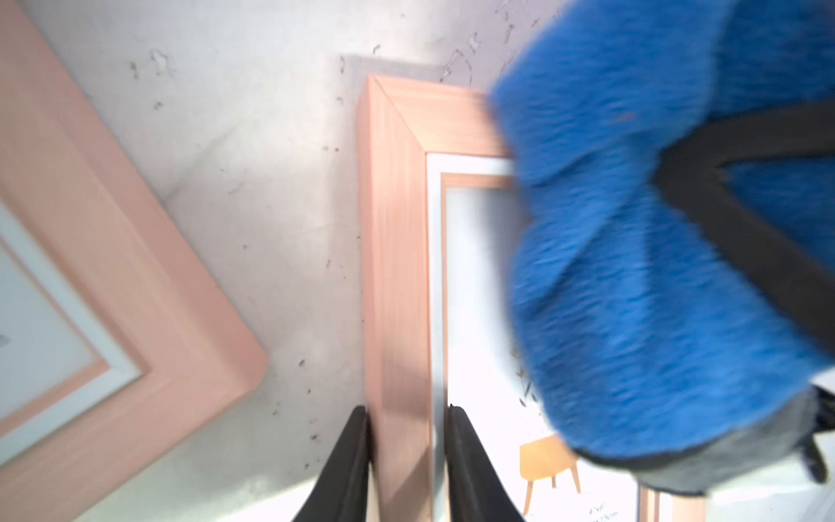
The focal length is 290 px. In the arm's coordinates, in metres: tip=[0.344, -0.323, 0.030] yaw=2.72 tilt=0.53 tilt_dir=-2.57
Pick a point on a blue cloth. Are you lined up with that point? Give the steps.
Blue cloth: pixel (633, 294)
Going straight down, the gripper lands at: (413, 422)
Offset right in the image ≈ 0.048 m
Offset up in the image ≈ 0.042 m
Image right, in the arm's axes = (cos(yaw), sin(yaw)) = (cos(2.72), sin(2.72)) = (-0.912, 0.409)
Image up, in the arm's axes = (-sin(yaw), cos(yaw)) = (-0.409, -0.912)
Move = offset right × image right + offset up × image up = 0.048 × (-0.912, 0.409) + 0.042 × (-0.409, -0.912) = (-0.061, -0.019) m
New position = tip + move = (0.344, -0.323) + (-0.061, -0.019) = (0.283, -0.342) m
Length of the move = √((-0.061)² + (-0.019)²) = 0.064 m
Lined up (within 0.02 m)? 0.064 ≥ 0.02, so no
